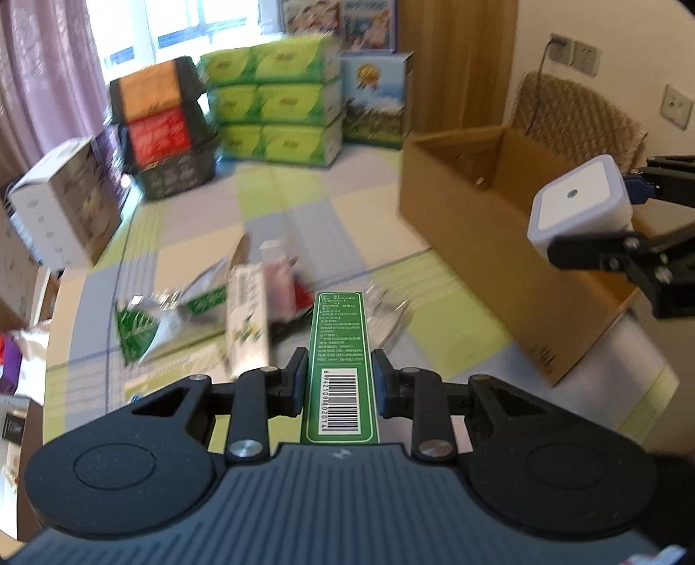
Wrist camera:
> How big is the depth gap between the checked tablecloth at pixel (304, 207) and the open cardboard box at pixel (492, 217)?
About 210 mm.
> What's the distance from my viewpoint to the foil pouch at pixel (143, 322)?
About 316 mm.
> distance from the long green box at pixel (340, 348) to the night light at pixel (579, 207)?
About 142 mm.
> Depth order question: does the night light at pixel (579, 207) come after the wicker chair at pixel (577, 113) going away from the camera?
No.
